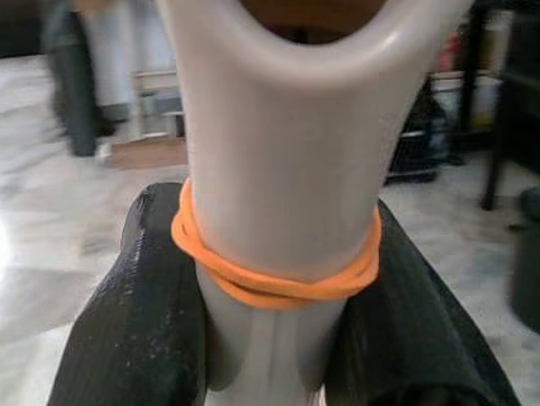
distance from camera to the surface at (x=503, y=387), in metres? No need to be exact. ~0.07 m
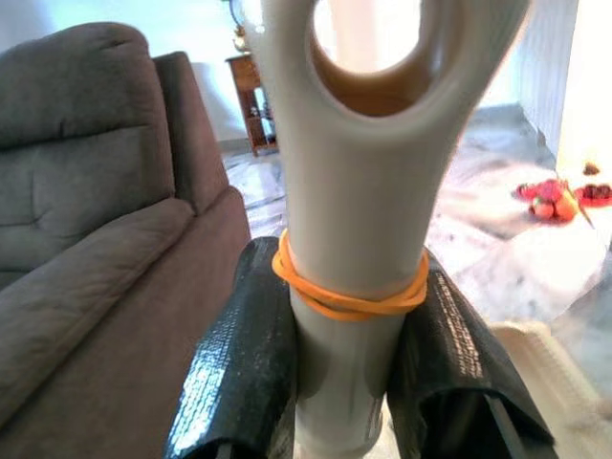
distance from camera to the surface at (x=587, y=300), in metres? No need to be exact. ~1.08 m
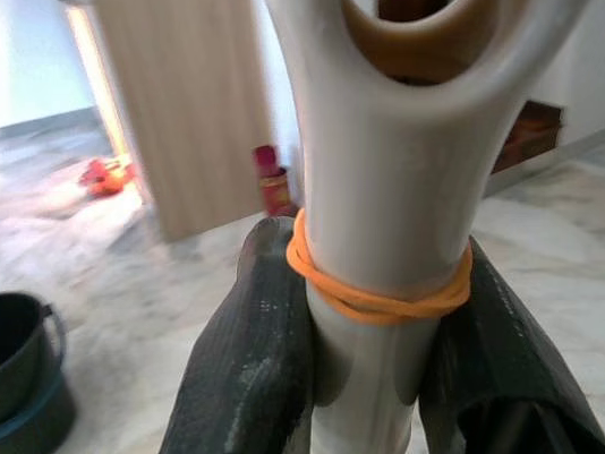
distance from camera to the surface at (x=550, y=48), in metres? No need to be exact. ~0.07 m
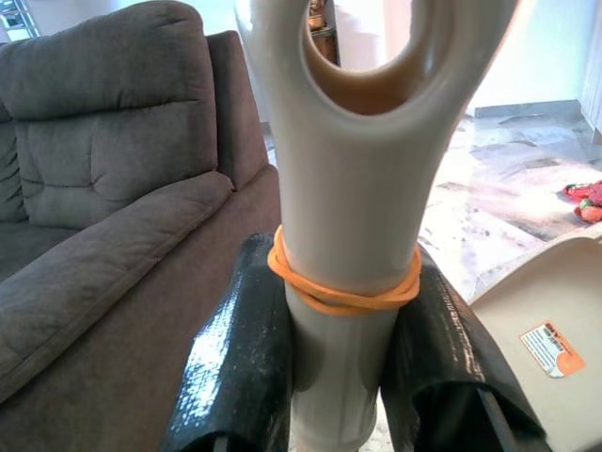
distance from camera to the surface at (x=483, y=273), in metres? No need to be exact. ~1.25 m
